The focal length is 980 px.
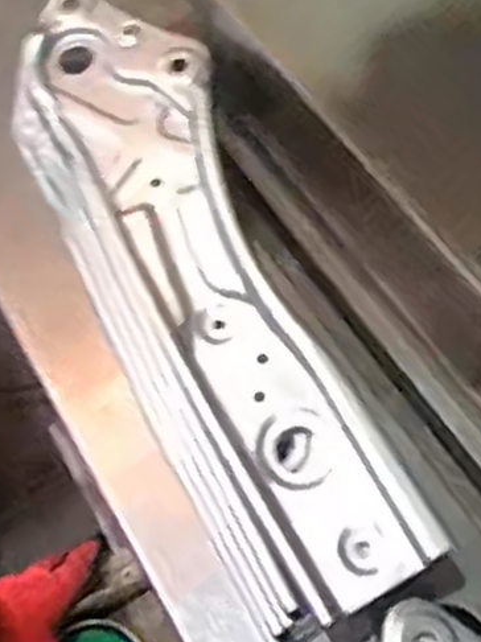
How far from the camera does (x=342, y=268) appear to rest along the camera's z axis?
636mm

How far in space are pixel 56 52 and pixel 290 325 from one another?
268mm

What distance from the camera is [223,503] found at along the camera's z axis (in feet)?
1.835

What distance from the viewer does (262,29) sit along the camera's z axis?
1.983ft

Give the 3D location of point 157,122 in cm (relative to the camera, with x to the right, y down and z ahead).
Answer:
(-5.3, -12.8, 62.0)

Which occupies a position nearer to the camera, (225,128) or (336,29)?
(336,29)

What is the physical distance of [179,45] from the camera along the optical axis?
64.0 cm

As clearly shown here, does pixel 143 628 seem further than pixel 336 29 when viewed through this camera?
Yes

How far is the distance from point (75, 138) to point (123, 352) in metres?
0.141

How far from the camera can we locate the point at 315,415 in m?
0.544

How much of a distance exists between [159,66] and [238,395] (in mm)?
231

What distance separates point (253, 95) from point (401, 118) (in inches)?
4.00

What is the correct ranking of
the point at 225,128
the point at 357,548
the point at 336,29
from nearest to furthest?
the point at 357,548 < the point at 336,29 < the point at 225,128

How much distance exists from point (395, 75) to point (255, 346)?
0.194 metres

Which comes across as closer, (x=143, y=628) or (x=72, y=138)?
(x=72, y=138)

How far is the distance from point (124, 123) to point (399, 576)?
0.317 metres

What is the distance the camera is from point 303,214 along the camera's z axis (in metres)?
0.655

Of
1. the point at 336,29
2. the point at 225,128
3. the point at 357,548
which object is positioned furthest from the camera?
the point at 225,128

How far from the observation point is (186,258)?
1.909 ft

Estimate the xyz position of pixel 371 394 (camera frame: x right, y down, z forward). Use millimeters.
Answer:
(84, 45, 646)

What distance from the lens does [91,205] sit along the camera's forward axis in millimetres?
616

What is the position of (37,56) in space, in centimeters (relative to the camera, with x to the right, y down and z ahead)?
(-14.2, -18.4, 66.0)

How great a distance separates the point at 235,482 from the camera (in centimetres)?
55.6
